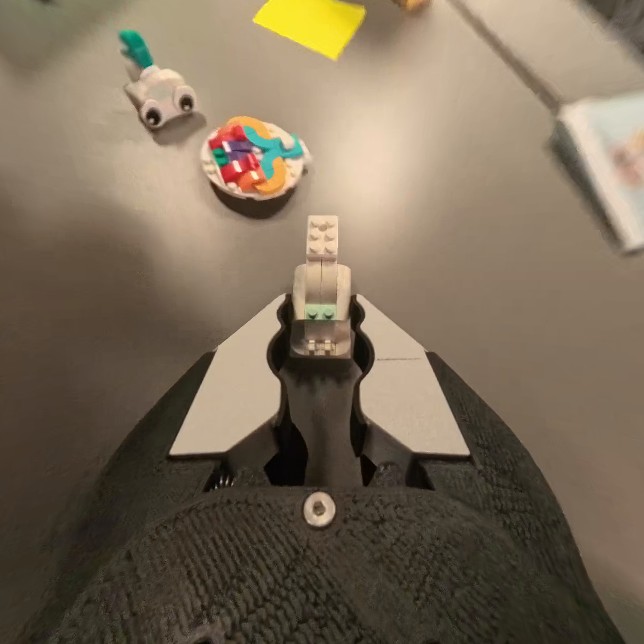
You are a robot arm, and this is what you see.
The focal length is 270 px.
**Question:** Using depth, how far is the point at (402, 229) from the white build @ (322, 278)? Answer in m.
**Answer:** 0.085

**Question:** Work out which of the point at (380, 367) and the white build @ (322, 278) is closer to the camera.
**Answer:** point at (380, 367)

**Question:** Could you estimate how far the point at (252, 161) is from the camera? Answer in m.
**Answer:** 0.162

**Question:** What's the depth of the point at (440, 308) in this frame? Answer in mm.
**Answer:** 171

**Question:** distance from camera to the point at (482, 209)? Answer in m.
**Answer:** 0.203

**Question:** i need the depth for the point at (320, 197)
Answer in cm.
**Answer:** 18.4

